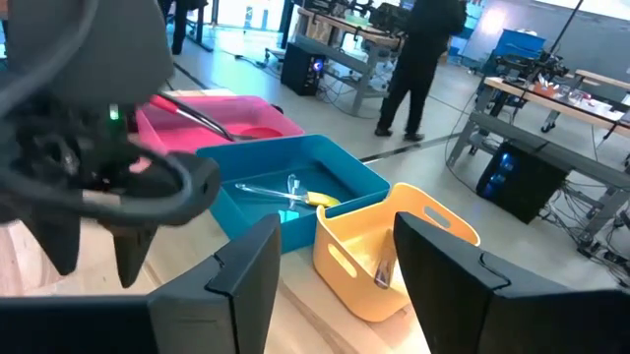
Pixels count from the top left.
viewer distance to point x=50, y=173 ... 0.176 m
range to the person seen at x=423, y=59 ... 2.645 m
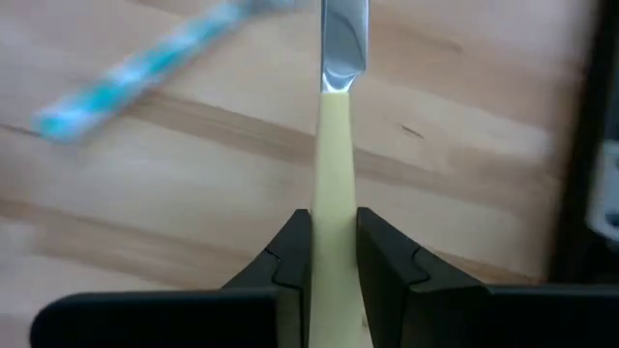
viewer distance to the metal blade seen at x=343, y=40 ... 0.105 m
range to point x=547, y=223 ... 0.184 m
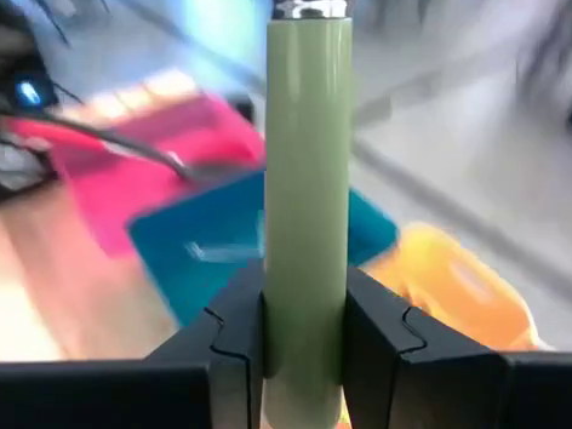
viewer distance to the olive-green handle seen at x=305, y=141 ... 0.074 m
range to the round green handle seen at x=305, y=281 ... 0.079 m
